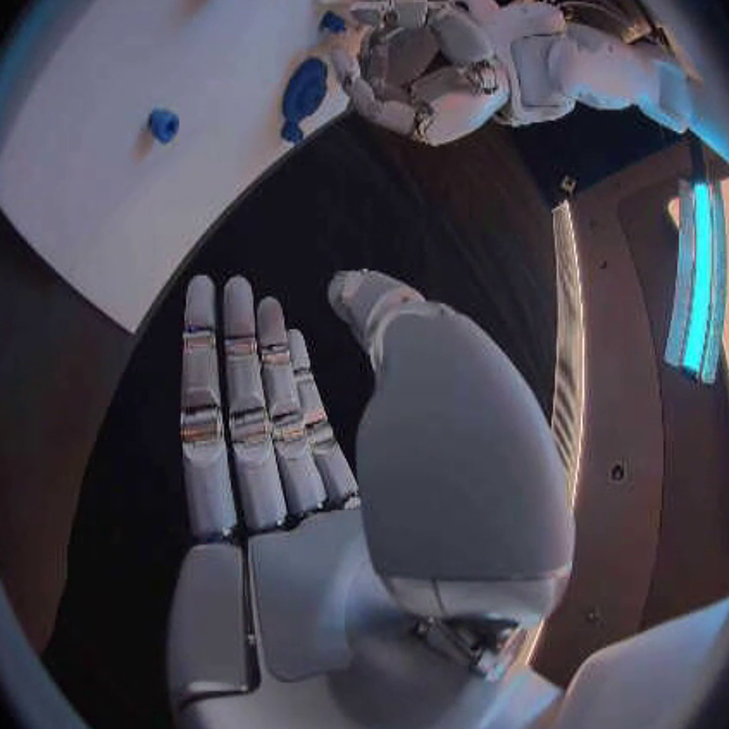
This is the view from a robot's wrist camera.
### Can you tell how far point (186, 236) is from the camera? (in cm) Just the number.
16.3

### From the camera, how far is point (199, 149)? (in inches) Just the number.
4.5

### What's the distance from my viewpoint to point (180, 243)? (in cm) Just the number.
15.8

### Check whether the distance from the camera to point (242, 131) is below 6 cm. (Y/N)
N

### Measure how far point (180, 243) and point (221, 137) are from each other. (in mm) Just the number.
83

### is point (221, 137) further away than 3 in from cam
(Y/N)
Y

